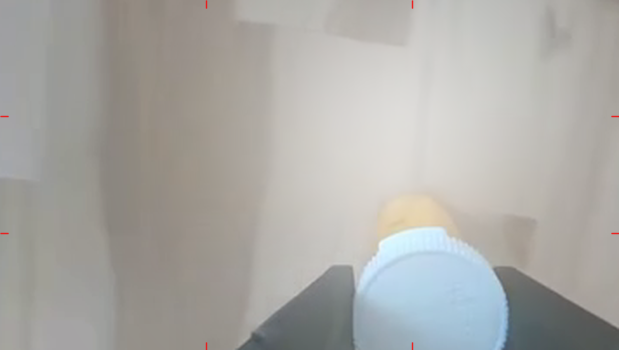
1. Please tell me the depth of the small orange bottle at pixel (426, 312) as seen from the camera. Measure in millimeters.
Approx. 85 mm
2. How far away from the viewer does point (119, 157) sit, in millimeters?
Approx. 155 mm
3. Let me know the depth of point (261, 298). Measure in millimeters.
Approx. 161 mm
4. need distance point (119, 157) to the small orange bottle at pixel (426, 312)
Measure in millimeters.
Approx. 100 mm
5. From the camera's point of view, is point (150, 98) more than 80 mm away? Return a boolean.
True
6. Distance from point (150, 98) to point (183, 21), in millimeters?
Approx. 21 mm
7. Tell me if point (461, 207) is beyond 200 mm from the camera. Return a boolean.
False
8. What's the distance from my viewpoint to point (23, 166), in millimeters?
Approx. 156 mm
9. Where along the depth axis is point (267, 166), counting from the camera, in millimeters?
Approx. 154 mm
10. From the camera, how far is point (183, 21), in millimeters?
Approx. 148 mm
